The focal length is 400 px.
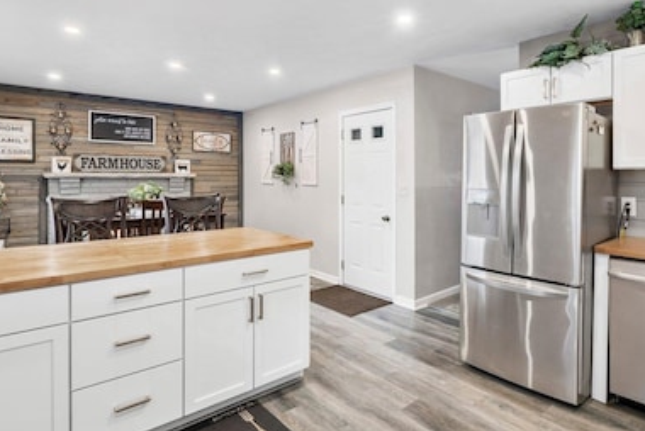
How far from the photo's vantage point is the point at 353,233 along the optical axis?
4.92 metres

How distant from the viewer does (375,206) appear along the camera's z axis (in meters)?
4.57

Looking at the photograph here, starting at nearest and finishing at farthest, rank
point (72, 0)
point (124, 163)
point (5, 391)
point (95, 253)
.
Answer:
point (5, 391)
point (95, 253)
point (72, 0)
point (124, 163)

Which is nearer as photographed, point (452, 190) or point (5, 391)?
point (5, 391)

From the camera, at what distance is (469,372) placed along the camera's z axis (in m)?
2.90

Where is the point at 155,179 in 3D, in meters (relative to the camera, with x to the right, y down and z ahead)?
(-2.58, -0.64, 6.62)

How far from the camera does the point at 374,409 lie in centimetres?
250

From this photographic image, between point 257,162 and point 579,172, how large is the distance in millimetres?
5339

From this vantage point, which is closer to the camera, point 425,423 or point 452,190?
point 425,423

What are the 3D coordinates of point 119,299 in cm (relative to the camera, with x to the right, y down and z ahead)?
(-93, 37, 204)

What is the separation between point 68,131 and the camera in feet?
19.7

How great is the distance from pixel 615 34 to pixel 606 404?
8.29 feet

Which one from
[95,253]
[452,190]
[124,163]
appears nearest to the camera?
[95,253]

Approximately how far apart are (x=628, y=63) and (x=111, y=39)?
160 inches

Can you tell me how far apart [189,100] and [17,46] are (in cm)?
261

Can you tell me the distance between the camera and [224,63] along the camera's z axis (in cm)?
417

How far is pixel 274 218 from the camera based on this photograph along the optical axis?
6.52 m

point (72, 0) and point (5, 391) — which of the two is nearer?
point (5, 391)

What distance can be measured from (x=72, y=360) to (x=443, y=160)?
3.65 metres

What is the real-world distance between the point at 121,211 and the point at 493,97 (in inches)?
175

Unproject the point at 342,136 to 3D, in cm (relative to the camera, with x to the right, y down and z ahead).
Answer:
(27, -101, 491)

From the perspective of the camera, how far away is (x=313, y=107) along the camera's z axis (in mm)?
5412

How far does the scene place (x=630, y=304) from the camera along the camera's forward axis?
223cm
